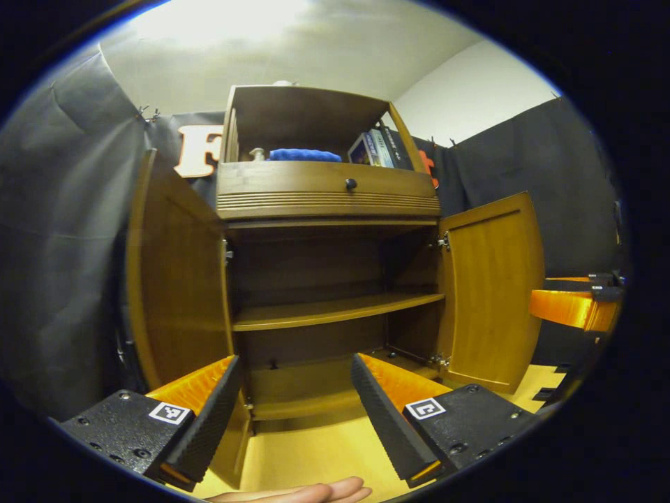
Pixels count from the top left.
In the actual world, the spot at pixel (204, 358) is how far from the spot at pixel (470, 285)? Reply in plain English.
Measured point to point, the spot at pixel (204, 358) and the spot at pixel (470, 285) are 53.9 centimetres apart.
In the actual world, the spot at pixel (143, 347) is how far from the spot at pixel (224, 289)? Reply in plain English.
Measured point to point, the spot at pixel (143, 347) and the spot at pixel (224, 289) are 25.4 centimetres apart.
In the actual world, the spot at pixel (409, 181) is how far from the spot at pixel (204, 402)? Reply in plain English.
Measured point to point, the spot at pixel (409, 181) and the spot at pixel (204, 402) are 59.7 centimetres apart.
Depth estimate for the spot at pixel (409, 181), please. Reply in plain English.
The spot at pixel (409, 181) appears at a camera distance of 53.0 centimetres.
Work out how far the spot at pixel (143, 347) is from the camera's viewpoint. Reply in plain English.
From where the picture was taken, the spot at pixel (143, 347) is about 9.8 centimetres away.
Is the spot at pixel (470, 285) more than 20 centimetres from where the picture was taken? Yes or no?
Yes
